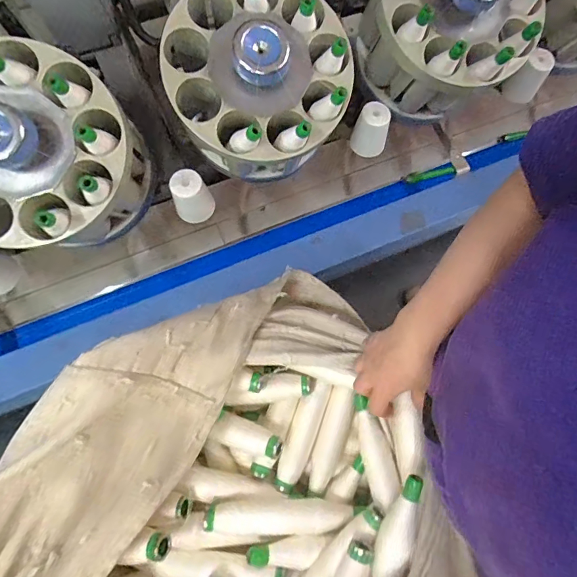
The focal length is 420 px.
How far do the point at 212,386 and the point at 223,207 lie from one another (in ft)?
2.24

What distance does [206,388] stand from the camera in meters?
0.52

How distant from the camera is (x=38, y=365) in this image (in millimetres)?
1002

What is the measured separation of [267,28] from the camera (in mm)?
488

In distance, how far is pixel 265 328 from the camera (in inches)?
21.69

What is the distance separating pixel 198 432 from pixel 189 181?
1.151 feet

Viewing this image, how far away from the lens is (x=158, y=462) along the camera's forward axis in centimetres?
47.9

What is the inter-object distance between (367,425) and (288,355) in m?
0.14

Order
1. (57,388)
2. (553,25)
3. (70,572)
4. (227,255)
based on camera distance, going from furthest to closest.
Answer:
(227,255), (553,25), (57,388), (70,572)

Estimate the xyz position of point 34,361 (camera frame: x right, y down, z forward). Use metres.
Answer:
(-0.569, 0.160, 1.004)

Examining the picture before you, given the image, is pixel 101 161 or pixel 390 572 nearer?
pixel 390 572

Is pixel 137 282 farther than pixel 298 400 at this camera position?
Yes

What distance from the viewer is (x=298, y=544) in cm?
51.0

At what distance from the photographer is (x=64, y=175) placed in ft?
1.73

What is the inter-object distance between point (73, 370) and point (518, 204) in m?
0.49

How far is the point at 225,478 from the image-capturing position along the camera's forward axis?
0.55 meters

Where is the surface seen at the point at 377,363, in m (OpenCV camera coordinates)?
(0.103, 0.084, 0.478)

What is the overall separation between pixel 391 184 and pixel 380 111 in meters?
0.55

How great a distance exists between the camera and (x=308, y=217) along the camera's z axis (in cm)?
116.4

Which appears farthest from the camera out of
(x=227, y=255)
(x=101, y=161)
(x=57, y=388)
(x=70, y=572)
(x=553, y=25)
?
(x=227, y=255)

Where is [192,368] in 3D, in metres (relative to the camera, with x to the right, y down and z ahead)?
(-0.115, 0.095, 0.528)

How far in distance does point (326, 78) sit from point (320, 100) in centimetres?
3.1
